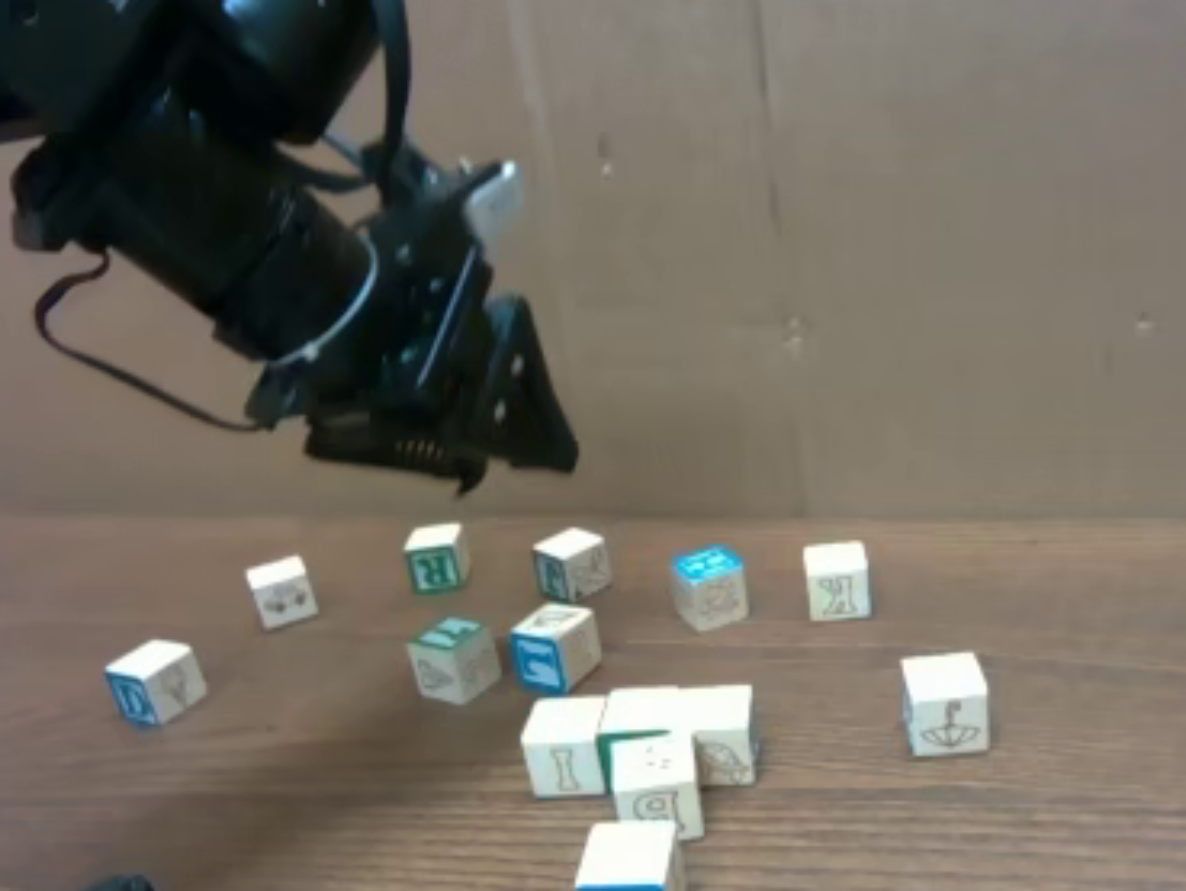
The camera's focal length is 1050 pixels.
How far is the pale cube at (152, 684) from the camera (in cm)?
49.5
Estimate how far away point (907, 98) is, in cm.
52.7
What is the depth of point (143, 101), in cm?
30.2
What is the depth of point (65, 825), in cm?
44.5
